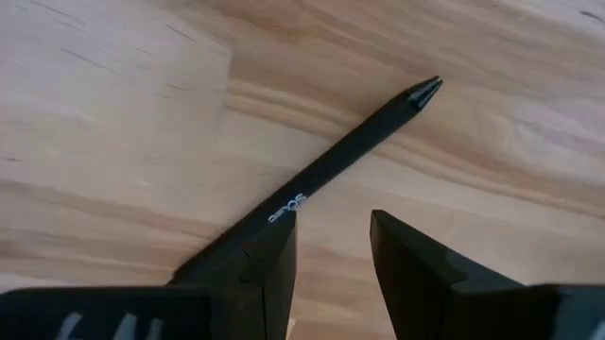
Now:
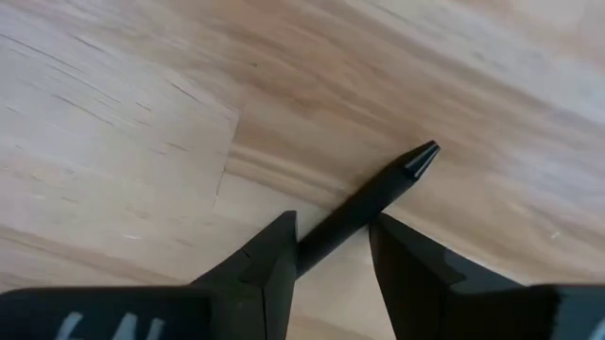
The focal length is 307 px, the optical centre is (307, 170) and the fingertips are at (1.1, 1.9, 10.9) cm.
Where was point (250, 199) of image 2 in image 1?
[253, 135]
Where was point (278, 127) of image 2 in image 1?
[272, 60]
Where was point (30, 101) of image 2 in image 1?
[33, 54]
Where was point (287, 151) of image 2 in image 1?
[285, 83]
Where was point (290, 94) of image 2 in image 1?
[278, 25]
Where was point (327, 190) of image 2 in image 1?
[330, 121]
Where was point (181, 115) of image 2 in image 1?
[179, 56]
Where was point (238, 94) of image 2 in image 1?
[229, 30]
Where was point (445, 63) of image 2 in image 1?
out of view
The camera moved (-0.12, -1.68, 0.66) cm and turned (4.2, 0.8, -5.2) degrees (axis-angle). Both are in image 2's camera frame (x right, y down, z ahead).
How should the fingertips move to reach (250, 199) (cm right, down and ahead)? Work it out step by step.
Match in image 1: (253, 135)
Lens distortion: small
With the camera's turn undone = (253, 135) rotated by (-4.2, -0.8, 5.2) degrees = (251, 153)
Disparity in y = 153 − 199 = -46 px
Pixels from centre = 153 − 170 = -17 px
Depth = (focal length × move down − pixels from centre × move ahead) / disparity = (307 × (-1.68) − (-17) × 0.66) / (-46) = (-515.76 − (-11.22)) / (-46) = -504.54 / (-46) = 11.0 cm
Right of the camera = (x − centre x) × depth / focal length = (250 − 307) × 11.0 / 307 = -2.0 cm
Down from the camera = (y − centre y) × depth / focal length = (199 − 170) × 11.0 / 307 = 1.0 cm
Offset = (right, down, depth) − fingertips = (-2.0, 1.0, 11.0) − (1.1, 1.9, 10.9) = (-3.1, -0.9, 0.1) cm
Between the fingers? maybe
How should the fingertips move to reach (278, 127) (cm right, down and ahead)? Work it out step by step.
Match in image 1: (272, 60)
Lens distortion: small
With the camera's turn undone = (272, 60) rotated by (-4.2, -0.8, 5.2) degrees = (277, 82)
Disparity in y = 82 − 127 = -45 px
Pixels from centre = 82 − 170 = -88 px
Depth = (focal length × move down − pixels from centre × move ahead) / disparity = (307 × (-1.68) − (-88) × 0.66) / (-45) = (-515.76 − (-58.08)) / (-45) = -457.68 / (-45) = 10.2 cm
Right of the camera = (x − centre x) × depth / focal length = (278 − 307) × 10.2 / 307 = -1.0 cm
Down from the camera = (y − centre y) × depth / focal length = (127 − 170) × 10.2 / 307 = -1.4 cm
Offset = (right, down, depth) − fingertips = (-1.0, -1.4, 10.2) − (1.1, 1.9, 10.9) = (-2.1, -3.3, -0.7) cm
Between the fingers? no
